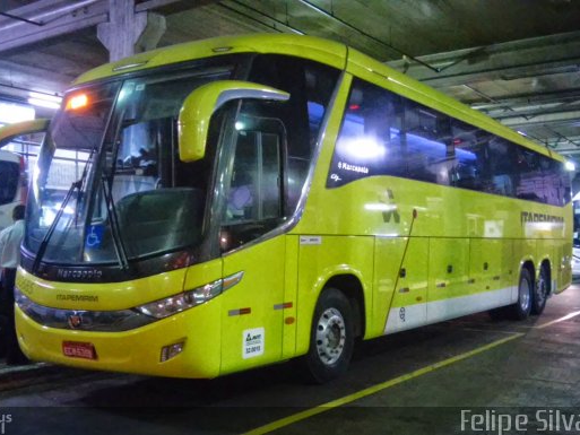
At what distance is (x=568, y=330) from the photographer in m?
11.2

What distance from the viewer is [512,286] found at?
12.1 meters

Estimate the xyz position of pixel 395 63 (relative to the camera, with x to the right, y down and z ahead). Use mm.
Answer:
(2792, -4083, 16430)

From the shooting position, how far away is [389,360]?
8426mm

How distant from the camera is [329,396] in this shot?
6546mm

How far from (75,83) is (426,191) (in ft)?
16.1

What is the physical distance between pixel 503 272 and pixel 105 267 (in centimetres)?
843

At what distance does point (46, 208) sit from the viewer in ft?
20.6

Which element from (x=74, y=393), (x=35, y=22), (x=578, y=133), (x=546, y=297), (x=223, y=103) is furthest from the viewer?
(x=578, y=133)

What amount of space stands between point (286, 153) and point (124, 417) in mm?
2980

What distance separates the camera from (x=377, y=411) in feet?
19.6

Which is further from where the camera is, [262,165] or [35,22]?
[35,22]

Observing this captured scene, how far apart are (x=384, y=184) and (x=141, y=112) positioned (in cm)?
329

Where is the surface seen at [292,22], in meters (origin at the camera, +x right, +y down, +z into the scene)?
(0.05, -4.32, 13.68)

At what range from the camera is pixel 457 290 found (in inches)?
388

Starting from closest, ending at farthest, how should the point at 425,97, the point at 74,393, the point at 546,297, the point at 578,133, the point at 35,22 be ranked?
1. the point at 74,393
2. the point at 425,97
3. the point at 35,22
4. the point at 546,297
5. the point at 578,133

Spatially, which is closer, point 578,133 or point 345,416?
point 345,416

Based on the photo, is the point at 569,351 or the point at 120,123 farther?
the point at 569,351

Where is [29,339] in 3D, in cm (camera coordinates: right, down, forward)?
(-252, 118, 600)

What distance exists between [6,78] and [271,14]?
9698mm

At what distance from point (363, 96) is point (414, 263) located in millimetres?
2505

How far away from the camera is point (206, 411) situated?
6.02m

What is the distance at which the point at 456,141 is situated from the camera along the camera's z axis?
9930 mm
